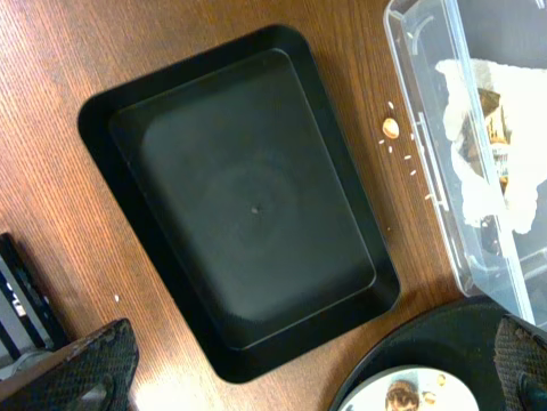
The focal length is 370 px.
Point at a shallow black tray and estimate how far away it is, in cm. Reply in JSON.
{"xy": [212, 137], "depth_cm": 32.9}
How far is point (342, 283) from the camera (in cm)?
38.0
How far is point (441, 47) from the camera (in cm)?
29.3
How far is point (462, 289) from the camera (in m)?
0.41
